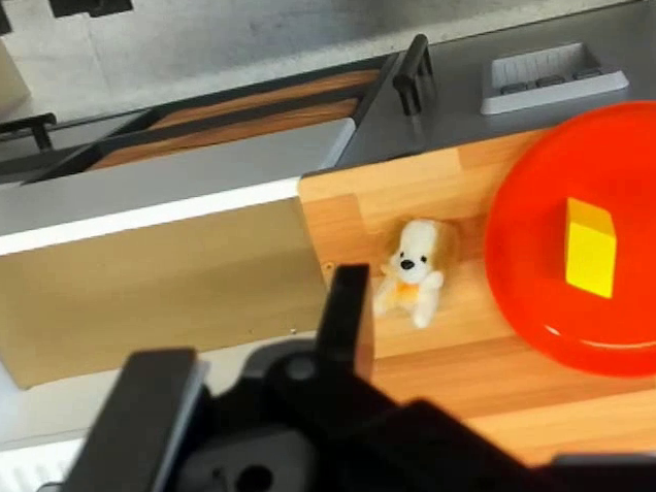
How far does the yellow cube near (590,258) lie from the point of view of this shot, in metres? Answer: 0.414 m
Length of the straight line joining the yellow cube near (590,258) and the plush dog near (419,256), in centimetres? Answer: 10.2 cm
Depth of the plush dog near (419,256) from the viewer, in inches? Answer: 17.9 in
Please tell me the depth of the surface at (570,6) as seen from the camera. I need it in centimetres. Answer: 94.2 cm
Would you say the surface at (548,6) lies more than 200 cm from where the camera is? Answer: no
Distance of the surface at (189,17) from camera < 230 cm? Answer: yes
